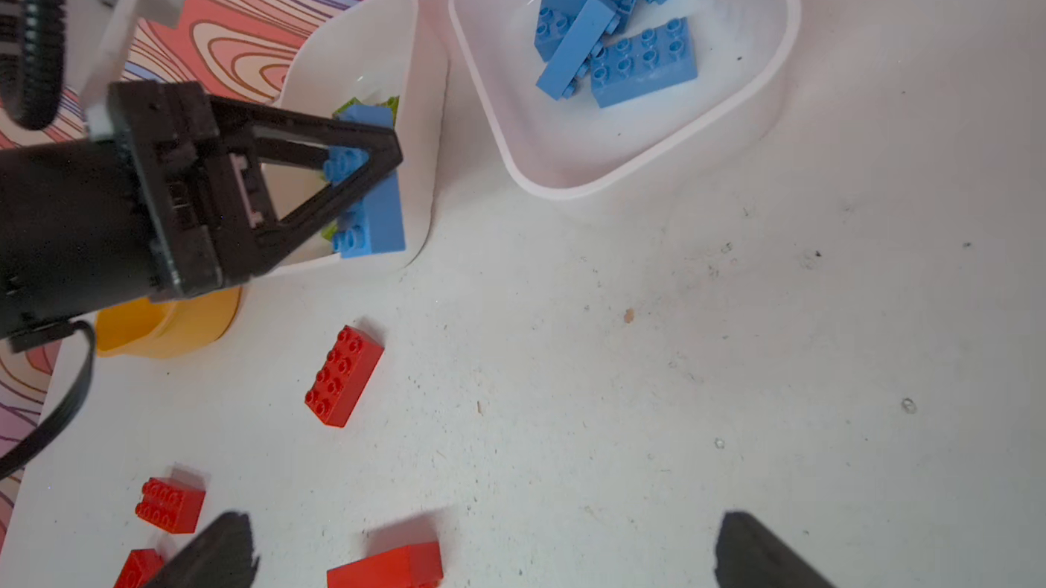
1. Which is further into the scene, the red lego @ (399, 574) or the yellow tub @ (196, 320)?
The yellow tub
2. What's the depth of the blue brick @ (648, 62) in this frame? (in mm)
314mm
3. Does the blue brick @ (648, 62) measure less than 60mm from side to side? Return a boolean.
True
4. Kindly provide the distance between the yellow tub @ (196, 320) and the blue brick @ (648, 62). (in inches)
17.2in
